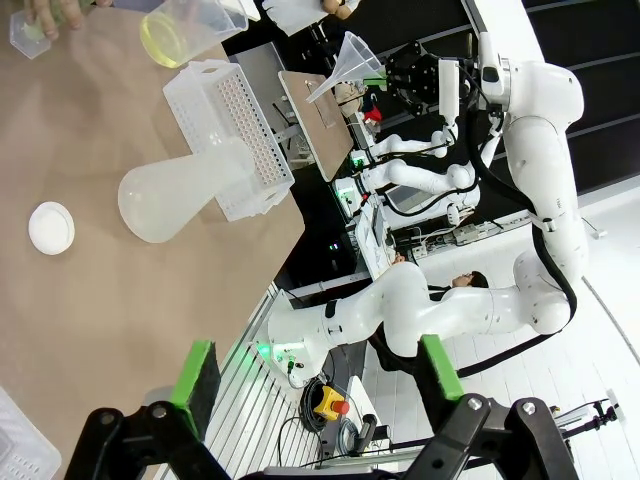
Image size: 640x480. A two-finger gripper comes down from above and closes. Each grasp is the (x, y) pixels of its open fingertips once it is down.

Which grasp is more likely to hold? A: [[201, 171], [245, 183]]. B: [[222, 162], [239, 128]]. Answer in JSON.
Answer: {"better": "A", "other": "finger_hits_object"}

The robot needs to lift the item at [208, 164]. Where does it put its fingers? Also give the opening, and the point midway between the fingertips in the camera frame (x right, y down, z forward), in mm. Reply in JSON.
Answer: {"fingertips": [[204, 138], [227, 199]], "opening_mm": 74, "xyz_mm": [-113, -86, 383]}

